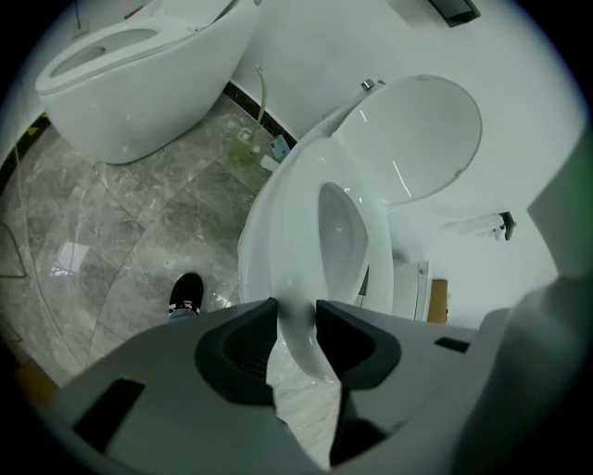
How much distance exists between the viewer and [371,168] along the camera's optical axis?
0.372 m

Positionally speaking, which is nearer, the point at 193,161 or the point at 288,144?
the point at 193,161

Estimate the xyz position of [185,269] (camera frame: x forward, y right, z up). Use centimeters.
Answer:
(42.4, -39.9, -12.3)

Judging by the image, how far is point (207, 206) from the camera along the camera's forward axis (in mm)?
498

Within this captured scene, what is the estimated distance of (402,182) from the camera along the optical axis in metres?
0.363

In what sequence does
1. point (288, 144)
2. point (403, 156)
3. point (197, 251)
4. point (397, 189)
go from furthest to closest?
1. point (288, 144)
2. point (197, 251)
3. point (397, 189)
4. point (403, 156)

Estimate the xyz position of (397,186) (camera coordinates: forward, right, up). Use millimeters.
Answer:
(380, 334, 159)

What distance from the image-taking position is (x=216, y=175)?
530 mm

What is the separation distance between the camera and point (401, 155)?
1.021ft

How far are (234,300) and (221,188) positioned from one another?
46.6 centimetres

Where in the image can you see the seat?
(296, 233)

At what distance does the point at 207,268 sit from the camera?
1.537 ft

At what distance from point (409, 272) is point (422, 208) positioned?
0.467m

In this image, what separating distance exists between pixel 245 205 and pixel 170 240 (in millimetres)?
332

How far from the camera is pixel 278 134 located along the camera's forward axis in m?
0.725

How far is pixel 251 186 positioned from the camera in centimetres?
62.4

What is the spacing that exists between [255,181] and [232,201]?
16.2 cm
